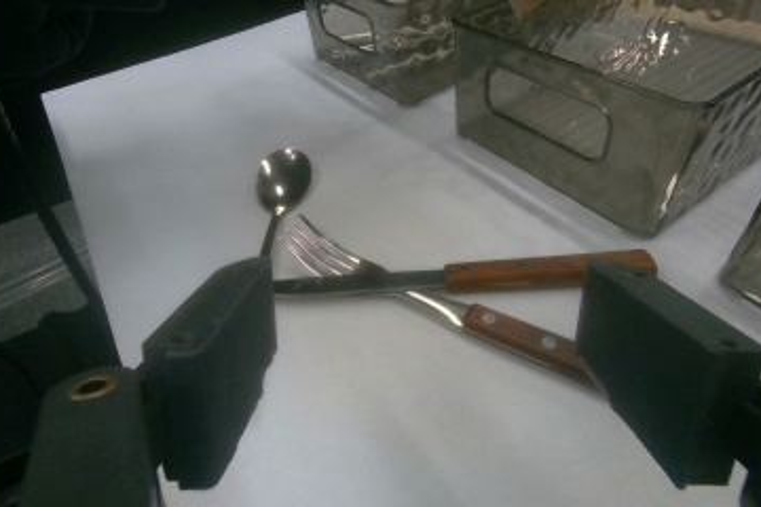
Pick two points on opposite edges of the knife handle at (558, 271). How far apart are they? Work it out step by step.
Actual size ~ 9.7 cm
Endpoints: (444, 280), (653, 264)
Size in the image = sqrt((653 - 444)**2 + (280 - 264)**2) = 210 px
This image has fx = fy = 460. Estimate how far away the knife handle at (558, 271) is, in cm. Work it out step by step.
Distance = focal length * actual size / size in the image = 460 * 9.7 / 210 = 21.2 cm
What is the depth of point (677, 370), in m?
0.072
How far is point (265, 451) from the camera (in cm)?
18.2
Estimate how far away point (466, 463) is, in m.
0.170
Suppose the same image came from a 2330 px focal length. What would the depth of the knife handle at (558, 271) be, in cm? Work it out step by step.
Distance = focal length * actual size / size in the image = 2330 * 9.7 / 210 = 107.6 cm
